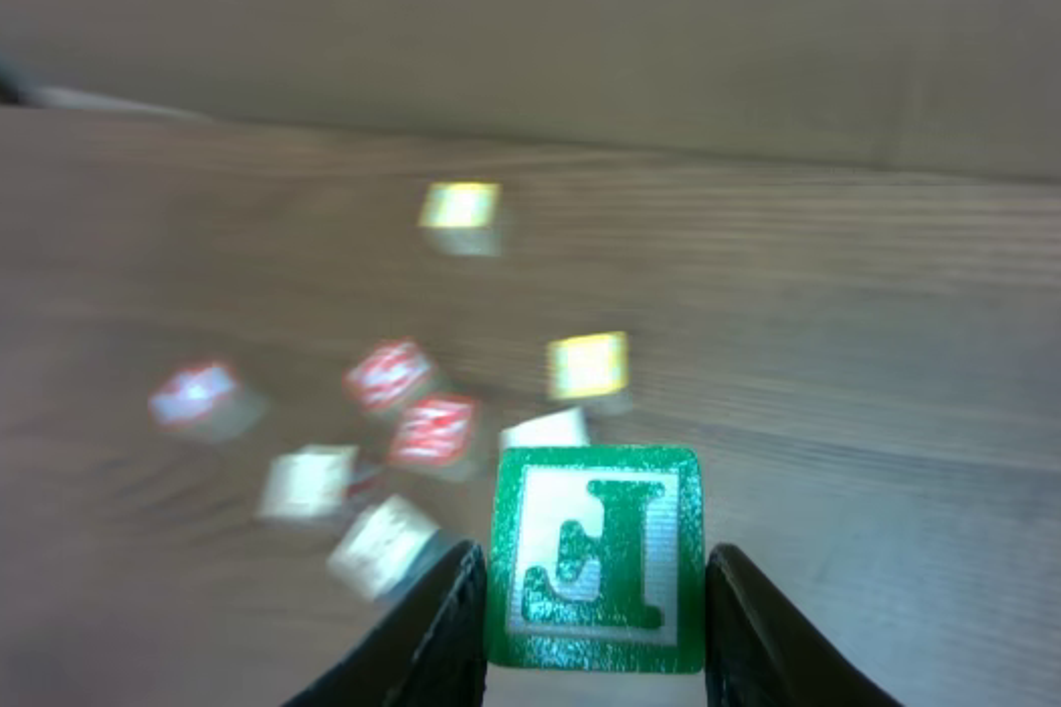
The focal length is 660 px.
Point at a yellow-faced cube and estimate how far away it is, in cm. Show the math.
Position in the image: (589, 356)
Opposite edges: (550, 371), (627, 371)
Apparent size = 627 - 550 = 77 px
True size ≈ 3.7 cm
Distance from the camera = focal length · true size / apparent size = 660 · 3.7 / 77 = 31.7 cm
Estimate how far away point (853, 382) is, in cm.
30.9
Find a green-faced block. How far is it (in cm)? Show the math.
Position in the image: (597, 512)
Opposite edges: (492, 559), (702, 559)
Apparent size = 702 - 492 = 210 px
True size ≈ 3.0 cm
Distance from the camera = focal length · true size / apparent size = 660 · 3.0 / 210 = 9.4 cm
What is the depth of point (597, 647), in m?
0.087
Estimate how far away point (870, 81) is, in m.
0.310
